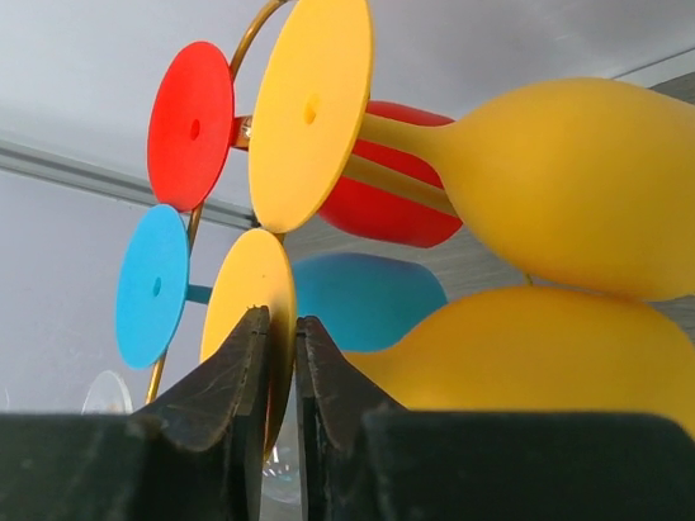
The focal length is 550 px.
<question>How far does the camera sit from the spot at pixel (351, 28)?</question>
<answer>136 mm</answer>
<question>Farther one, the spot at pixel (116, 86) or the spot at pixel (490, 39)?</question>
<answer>The spot at pixel (116, 86)</answer>
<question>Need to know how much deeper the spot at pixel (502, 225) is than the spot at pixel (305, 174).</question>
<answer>30 mm</answer>
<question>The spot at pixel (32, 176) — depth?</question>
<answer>660 mm</answer>
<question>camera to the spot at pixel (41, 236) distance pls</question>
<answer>665 mm</answer>
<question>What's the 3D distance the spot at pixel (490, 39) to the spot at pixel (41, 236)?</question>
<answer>570 mm</answer>
